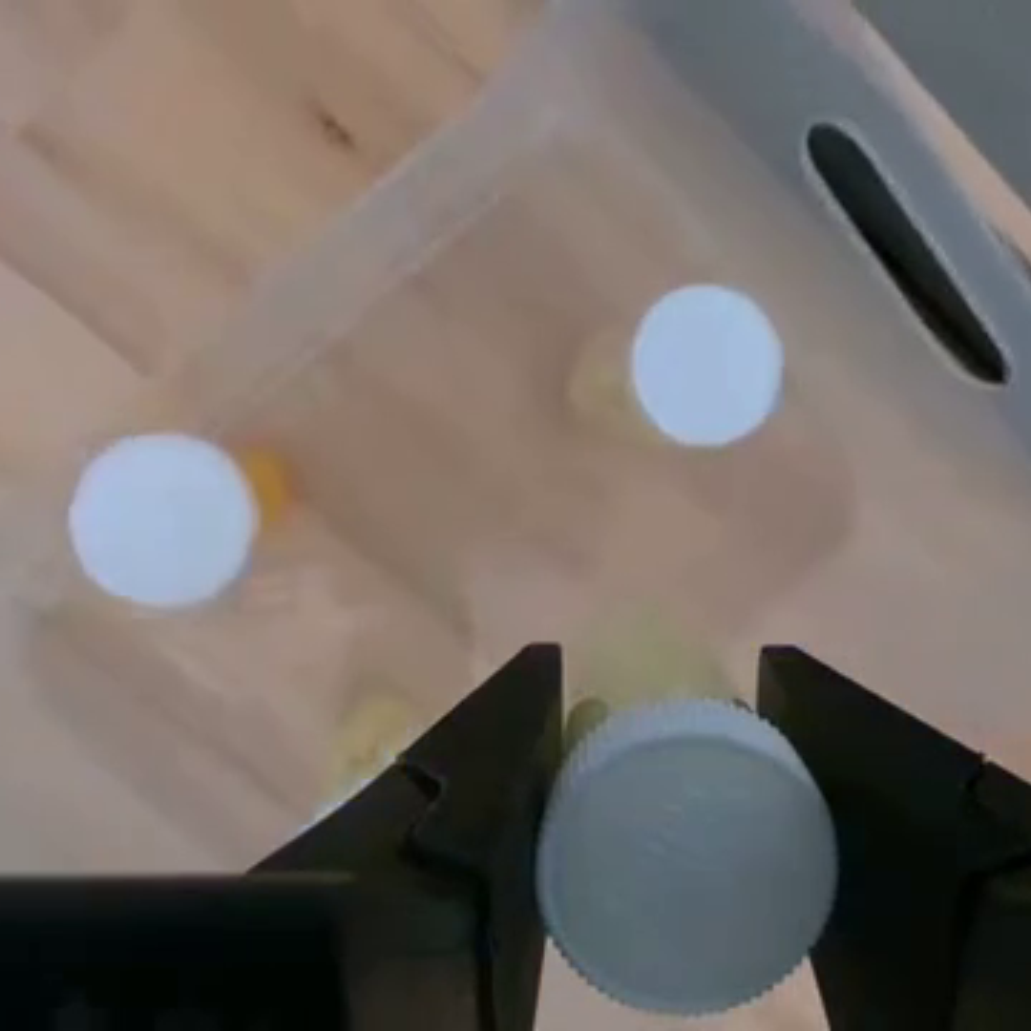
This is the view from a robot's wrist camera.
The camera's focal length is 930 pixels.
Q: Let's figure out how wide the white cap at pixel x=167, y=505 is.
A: 0.027 metres.
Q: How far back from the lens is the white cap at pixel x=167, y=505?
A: 0.141 metres.
